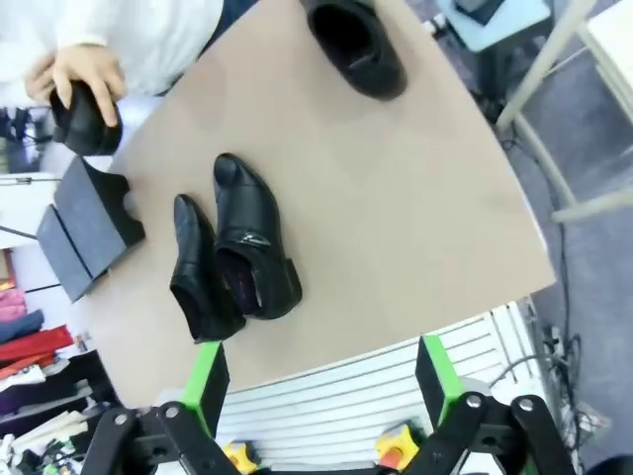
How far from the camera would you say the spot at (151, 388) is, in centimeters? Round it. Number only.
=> 84
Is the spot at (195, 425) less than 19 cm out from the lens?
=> Yep
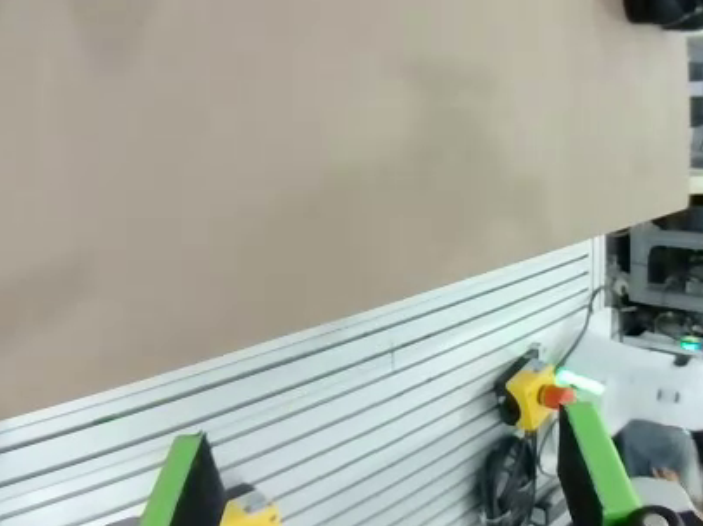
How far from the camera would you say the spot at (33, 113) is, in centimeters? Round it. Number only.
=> 33
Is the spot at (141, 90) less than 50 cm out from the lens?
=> Yep
